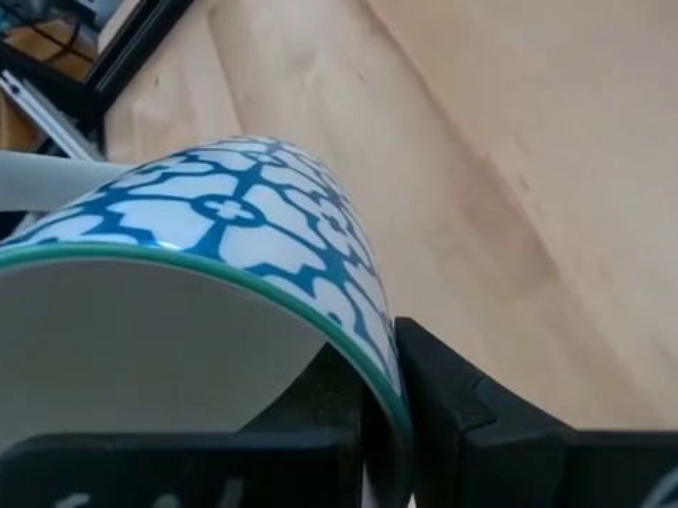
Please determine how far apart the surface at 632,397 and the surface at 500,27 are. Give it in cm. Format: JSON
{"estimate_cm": 19.9}
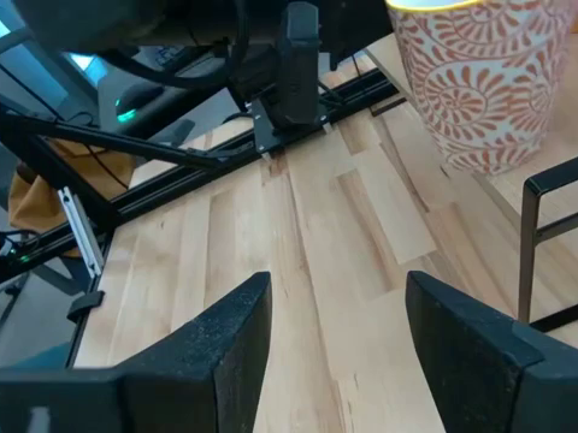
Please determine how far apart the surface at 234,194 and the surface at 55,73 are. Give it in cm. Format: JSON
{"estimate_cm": 100.2}
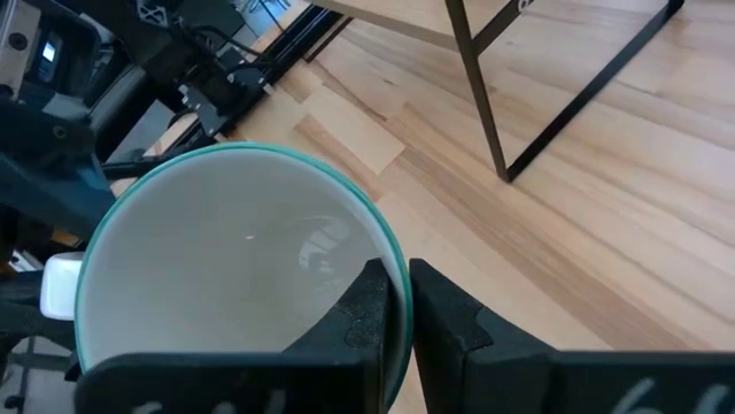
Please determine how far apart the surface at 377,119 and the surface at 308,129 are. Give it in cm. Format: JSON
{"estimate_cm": 10.5}
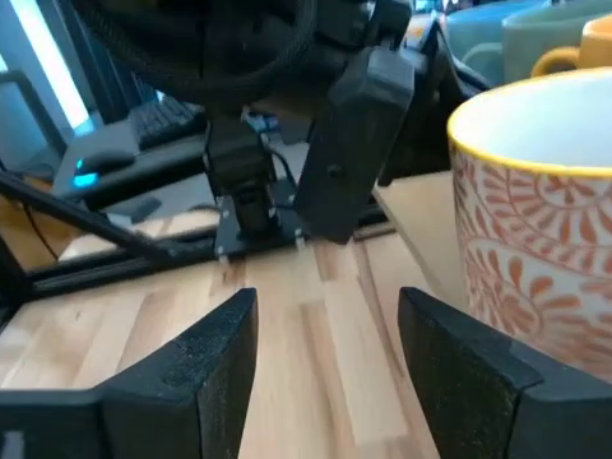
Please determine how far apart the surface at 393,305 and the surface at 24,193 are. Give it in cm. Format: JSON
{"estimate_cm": 46.6}
